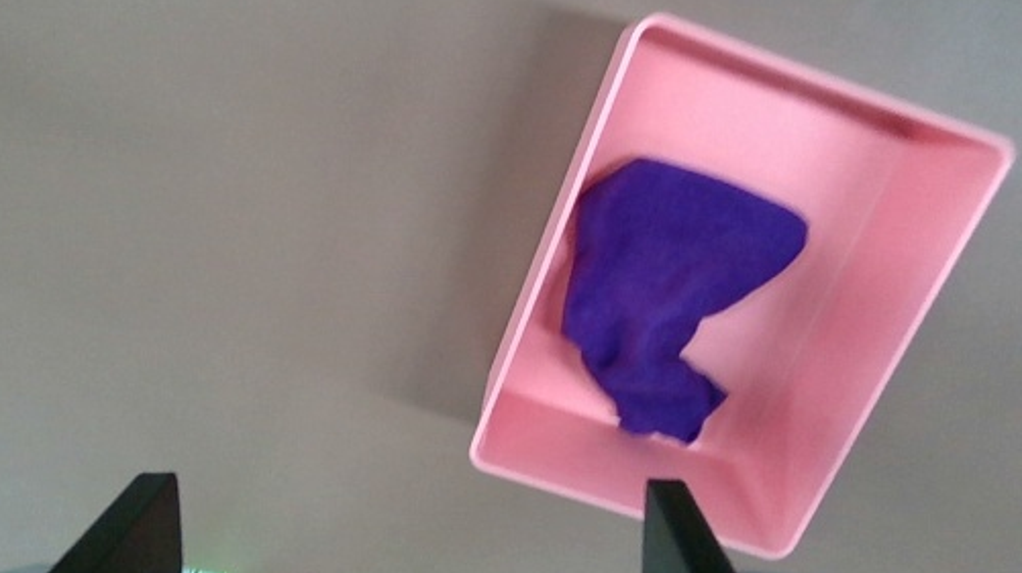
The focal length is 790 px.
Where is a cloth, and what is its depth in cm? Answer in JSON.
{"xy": [678, 243], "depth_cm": 56.2}
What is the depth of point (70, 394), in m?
0.65
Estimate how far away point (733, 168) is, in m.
0.57
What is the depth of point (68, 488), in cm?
68.0
